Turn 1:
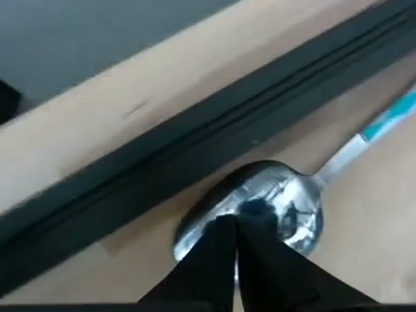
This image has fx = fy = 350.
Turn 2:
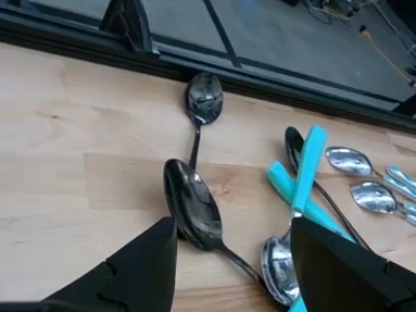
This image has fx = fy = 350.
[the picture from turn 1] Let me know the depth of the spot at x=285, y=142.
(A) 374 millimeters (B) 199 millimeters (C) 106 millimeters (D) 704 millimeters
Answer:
(C)
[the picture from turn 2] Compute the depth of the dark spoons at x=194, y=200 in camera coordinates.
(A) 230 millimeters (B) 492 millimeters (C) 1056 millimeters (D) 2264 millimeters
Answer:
(A)
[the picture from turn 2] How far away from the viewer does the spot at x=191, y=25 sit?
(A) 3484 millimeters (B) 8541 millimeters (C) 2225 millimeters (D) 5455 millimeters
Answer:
(C)
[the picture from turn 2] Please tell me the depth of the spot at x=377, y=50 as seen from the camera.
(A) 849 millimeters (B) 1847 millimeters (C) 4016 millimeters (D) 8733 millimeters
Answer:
(C)
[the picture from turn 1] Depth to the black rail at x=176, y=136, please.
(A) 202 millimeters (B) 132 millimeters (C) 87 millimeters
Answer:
(C)
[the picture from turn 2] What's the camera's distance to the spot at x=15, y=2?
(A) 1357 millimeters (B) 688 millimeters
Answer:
(B)
